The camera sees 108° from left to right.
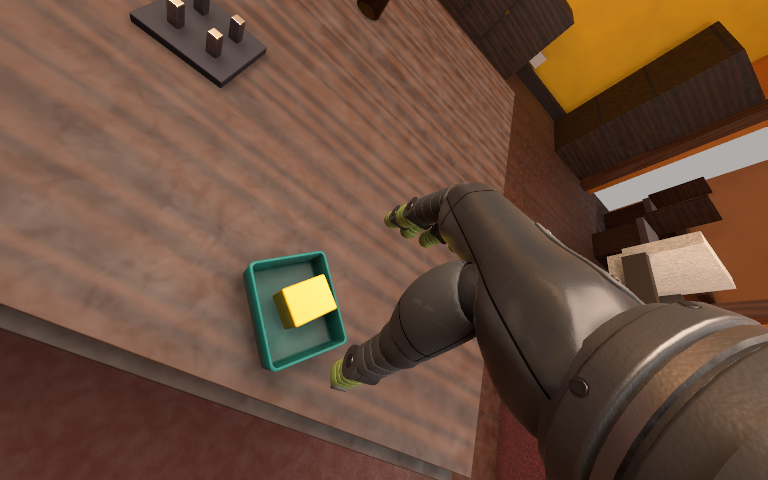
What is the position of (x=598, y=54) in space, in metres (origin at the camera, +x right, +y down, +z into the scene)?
(2.444, -2.114, 3.175)

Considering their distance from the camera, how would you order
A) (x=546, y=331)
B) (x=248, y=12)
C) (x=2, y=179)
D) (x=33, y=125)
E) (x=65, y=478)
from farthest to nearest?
(x=65, y=478) > (x=248, y=12) > (x=33, y=125) > (x=2, y=179) > (x=546, y=331)

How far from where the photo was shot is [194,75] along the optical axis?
1.364 feet

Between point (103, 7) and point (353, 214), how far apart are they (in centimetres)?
43.6

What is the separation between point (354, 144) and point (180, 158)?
294mm

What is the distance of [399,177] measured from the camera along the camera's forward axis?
1.975ft

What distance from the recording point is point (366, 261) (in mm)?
487

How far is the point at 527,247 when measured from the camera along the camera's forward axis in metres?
0.09

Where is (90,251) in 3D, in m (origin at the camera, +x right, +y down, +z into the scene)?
(-0.309, 0.012, 0.294)

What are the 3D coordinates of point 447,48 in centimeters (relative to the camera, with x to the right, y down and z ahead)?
(21.3, -64.2, 93.5)

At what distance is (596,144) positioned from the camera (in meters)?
3.20

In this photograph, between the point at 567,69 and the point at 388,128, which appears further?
the point at 567,69

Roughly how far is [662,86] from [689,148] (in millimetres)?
709

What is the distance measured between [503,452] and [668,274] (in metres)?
1.81

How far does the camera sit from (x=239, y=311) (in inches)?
13.94

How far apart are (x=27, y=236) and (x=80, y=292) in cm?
7.1

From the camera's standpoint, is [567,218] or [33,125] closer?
[33,125]

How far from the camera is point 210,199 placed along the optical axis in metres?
0.38

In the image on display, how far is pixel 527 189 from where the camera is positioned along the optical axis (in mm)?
2640

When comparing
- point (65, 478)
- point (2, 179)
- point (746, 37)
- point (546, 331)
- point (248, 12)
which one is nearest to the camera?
point (546, 331)

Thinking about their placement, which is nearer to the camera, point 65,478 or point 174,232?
point 174,232

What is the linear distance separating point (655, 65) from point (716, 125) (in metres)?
0.84

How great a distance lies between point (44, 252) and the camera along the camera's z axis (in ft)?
0.90
